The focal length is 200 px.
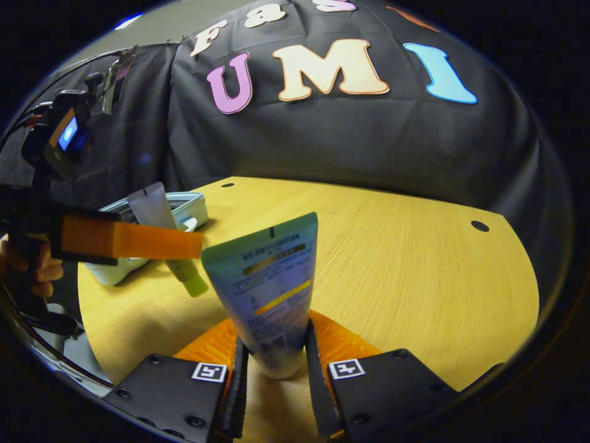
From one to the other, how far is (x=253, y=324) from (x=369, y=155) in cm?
63.0

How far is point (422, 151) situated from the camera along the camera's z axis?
477 millimetres

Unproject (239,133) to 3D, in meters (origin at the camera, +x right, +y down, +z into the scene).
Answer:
(-0.223, -0.421, 0.728)

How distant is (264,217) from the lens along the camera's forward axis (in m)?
0.481

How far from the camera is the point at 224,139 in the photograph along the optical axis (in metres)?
0.779

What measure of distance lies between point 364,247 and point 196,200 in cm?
37.7

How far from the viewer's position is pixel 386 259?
0.995ft

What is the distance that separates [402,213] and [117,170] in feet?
4.078

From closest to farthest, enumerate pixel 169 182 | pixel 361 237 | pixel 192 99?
pixel 361 237, pixel 192 99, pixel 169 182

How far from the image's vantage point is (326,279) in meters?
0.275

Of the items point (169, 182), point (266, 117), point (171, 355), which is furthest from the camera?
point (169, 182)

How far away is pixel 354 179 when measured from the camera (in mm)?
642

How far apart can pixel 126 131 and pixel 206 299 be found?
3.599 ft

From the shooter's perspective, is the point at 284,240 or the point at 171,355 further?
the point at 171,355

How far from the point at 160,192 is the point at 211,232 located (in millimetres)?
295

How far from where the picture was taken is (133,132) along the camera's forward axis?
2.253 ft

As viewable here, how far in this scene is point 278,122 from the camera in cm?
64.0

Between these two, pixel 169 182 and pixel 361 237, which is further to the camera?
pixel 169 182

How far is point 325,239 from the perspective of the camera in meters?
0.377

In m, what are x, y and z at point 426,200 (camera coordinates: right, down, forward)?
(0.417, -0.078, 0.523)

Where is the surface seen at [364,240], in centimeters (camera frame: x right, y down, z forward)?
(13.3, 4.1, 35.9)

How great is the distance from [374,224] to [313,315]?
0.336 meters

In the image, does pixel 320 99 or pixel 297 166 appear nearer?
pixel 320 99
